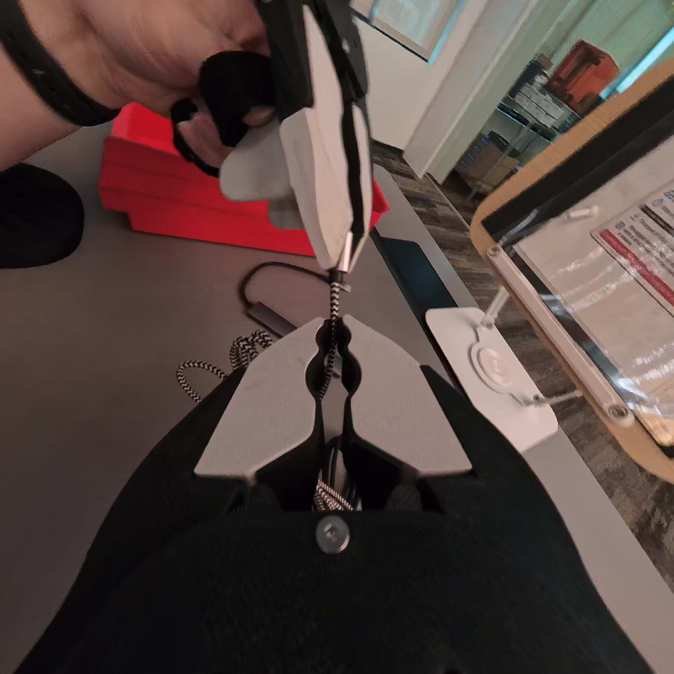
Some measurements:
Estimate the camera's range to pixel <456, 519>. Roughly is fine. Say it as you would aloud.
=> six centimetres
Quick sanity check: pixel <292, 324> more than 60 centimetres out from the camera?
=> no
depth of pixel <265, 41>
Roughly is fine. Say it as you would aloud.
=> thirteen centimetres
I'd like to know which is nearer the camera: pixel <540, 18> or pixel <328, 23>.
=> pixel <328, 23>
depth check: pixel <529, 435> vs pixel <364, 413>, which is farther
=> pixel <529, 435>
